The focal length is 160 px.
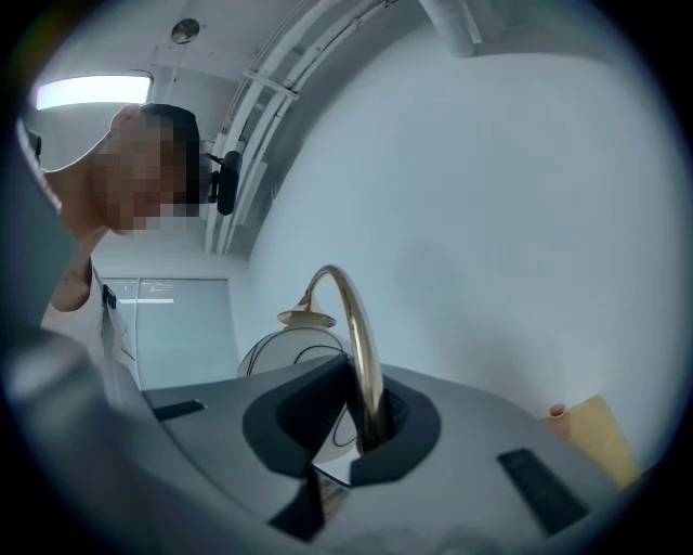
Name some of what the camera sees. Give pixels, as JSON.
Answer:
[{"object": "shade", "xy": [283, 358]}]

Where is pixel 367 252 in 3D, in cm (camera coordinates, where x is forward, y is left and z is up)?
(66.2, -8.3, 9.2)

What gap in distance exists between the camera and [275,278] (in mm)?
1322

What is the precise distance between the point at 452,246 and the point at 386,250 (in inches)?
9.22

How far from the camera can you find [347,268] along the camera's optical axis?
74.1cm

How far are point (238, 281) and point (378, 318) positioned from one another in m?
2.008

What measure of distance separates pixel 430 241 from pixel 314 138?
1.197 metres

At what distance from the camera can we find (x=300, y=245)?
3.416ft

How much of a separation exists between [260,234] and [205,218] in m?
0.690

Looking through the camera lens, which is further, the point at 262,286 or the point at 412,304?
the point at 262,286

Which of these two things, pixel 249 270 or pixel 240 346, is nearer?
pixel 240 346

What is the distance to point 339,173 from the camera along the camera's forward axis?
2.645ft

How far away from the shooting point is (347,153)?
2.533ft

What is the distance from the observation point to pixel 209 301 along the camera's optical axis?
157.8 cm

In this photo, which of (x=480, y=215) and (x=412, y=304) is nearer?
(x=480, y=215)

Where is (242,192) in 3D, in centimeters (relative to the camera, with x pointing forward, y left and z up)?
(135.0, 103.2, 80.6)

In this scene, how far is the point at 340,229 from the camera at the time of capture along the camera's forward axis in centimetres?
77.9

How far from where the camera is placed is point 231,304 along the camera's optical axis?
170.9 centimetres
